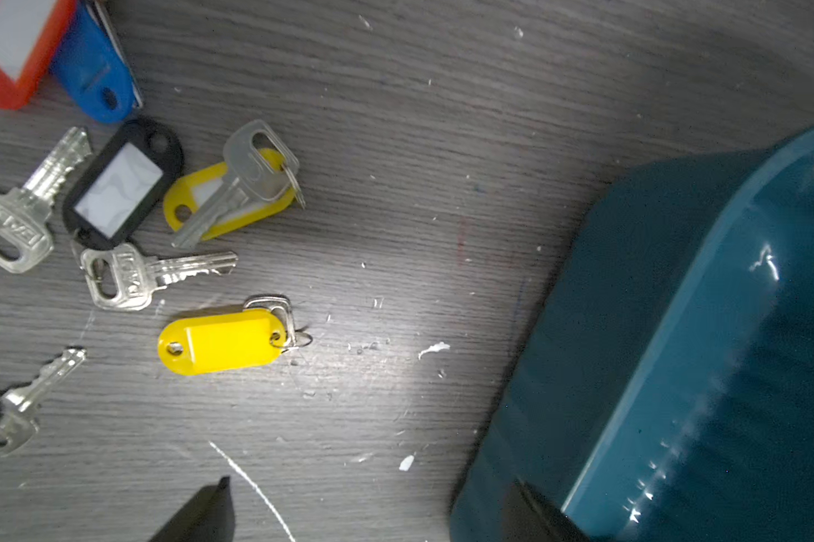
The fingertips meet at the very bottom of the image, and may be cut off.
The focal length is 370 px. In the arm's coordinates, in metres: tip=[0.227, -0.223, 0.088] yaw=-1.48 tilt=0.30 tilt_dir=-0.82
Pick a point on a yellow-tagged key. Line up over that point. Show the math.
Yellow-tagged key: at (192, 190)
Where the gripper would land: (316, 369)
Offset right in the picture ≈ -0.043 m
Offset up in the picture ≈ 0.073 m
Picture right, in the arm's axes = (cos(yaw), sin(yaw)) = (cos(-1.48), sin(-1.48)) = (0.091, -0.996)
Picture up, in the arm's axes = (-sin(yaw), cos(yaw)) = (0.996, 0.091)
Move = offset right · picture right + offset up · picture up = -0.043 · (0.091, -0.996) + 0.073 · (0.996, 0.091) = (0.069, 0.049) m
Target = tip + move = (0.227, -0.223) + (0.069, 0.049) = (0.296, -0.174) m
Length of the move = √(0.069² + 0.049²) = 0.085 m
Lined up to begin with (within 0.02 m)? 0.085 ≥ 0.02, so no
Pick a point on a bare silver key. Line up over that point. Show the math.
Bare silver key: at (141, 273)
Where the gripper would land: (316, 369)
Offset right in the picture ≈ -0.064 m
Offset up in the picture ≈ 0.046 m
Picture right, in the arm's axes = (cos(yaw), sin(yaw)) = (cos(-1.48), sin(-1.48)) = (0.091, -0.996)
Picture up, in the arm's axes = (-sin(yaw), cos(yaw)) = (0.996, 0.091)
Move = offset right · picture right + offset up · picture up = -0.064 · (0.091, -0.996) + 0.046 · (0.996, 0.091) = (0.040, 0.068) m
Target = tip + move = (0.227, -0.223) + (0.040, 0.068) = (0.267, -0.155) m
Length of the move = √(0.040² + 0.068²) = 0.079 m
Lined up to begin with (within 0.02 m)? 0.079 ≥ 0.02, so no
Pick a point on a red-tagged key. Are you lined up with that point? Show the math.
Red-tagged key: at (19, 11)
Where the gripper would land: (316, 369)
Offset right in the picture ≈ -0.082 m
Offset up in the picture ≈ 0.119 m
Picture right, in the arm's axes = (cos(yaw), sin(yaw)) = (cos(-1.48), sin(-1.48)) = (0.091, -0.996)
Picture up, in the arm's axes = (-sin(yaw), cos(yaw)) = (0.996, 0.091)
Move = offset right · picture right + offset up · picture up = -0.082 · (0.091, -0.996) + 0.119 · (0.996, 0.091) = (0.111, 0.093) m
Target = tip + move = (0.227, -0.223) + (0.111, 0.093) = (0.338, -0.130) m
Length of the move = √(0.111² + 0.093²) = 0.145 m
Lined up (within 0.02 m)? 0.145 ≥ 0.02, so no
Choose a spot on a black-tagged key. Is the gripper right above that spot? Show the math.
Black-tagged key: at (134, 171)
Where the gripper would land: (316, 369)
Offset right in the picture ≈ -0.060 m
Offset up in the picture ≈ 0.079 m
Picture right, in the arm's axes = (cos(yaw), sin(yaw)) = (cos(-1.48), sin(-1.48)) = (0.091, -0.996)
Picture up, in the arm's axes = (-sin(yaw), cos(yaw)) = (0.996, 0.091)
Move = offset right · picture right + offset up · picture up = -0.060 · (0.091, -0.996) + 0.079 · (0.996, 0.091) = (0.073, 0.067) m
Target = tip + move = (0.227, -0.223) + (0.073, 0.067) = (0.300, -0.156) m
Length of the move = √(0.073² + 0.067²) = 0.099 m
Lined up (within 0.02 m)? 0.099 ≥ 0.02, so no
